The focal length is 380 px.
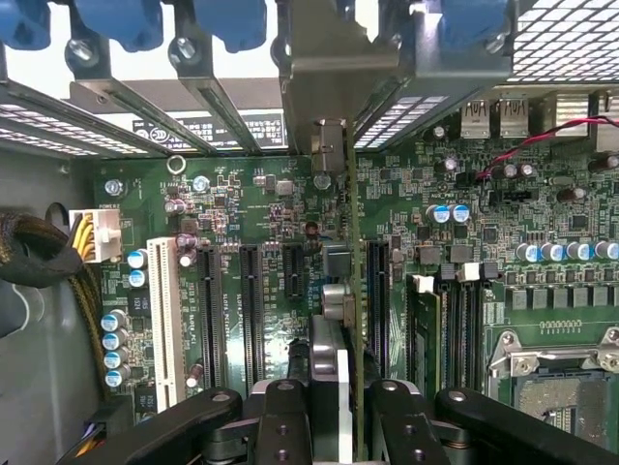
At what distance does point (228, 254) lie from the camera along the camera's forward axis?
18.4 cm

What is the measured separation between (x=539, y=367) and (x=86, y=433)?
21.6 cm

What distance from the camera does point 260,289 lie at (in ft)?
0.60

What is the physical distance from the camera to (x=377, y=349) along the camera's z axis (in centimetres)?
18.5

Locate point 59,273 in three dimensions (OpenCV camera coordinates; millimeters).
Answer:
(-89, 13, 134)

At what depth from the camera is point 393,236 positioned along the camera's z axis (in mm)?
185

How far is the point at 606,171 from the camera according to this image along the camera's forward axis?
18.7 centimetres

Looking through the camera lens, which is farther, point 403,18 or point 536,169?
point 536,169

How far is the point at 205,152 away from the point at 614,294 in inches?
8.26

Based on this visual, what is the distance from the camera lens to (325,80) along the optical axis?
0.08 metres

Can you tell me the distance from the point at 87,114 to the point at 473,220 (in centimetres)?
16.6

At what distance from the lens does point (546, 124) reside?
0.530 ft

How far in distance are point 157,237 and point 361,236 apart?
9.8 centimetres

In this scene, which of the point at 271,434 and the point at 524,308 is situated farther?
the point at 524,308

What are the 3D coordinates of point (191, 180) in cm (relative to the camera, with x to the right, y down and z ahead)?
(-5.6, -2.7, 18.1)

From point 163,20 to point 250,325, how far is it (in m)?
0.14

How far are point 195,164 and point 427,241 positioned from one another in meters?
0.12

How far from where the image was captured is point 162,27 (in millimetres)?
69

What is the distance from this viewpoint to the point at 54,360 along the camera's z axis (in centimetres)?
15.9

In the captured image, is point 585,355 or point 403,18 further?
point 585,355

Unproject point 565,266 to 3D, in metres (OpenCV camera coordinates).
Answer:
(0.129, 0.015, 0.189)
